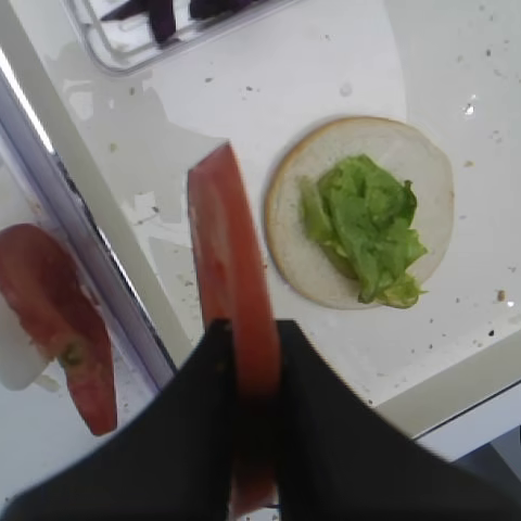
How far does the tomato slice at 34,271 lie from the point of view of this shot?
It's 19.3 cm away.
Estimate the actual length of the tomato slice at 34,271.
Somewhere around 7.6 cm.
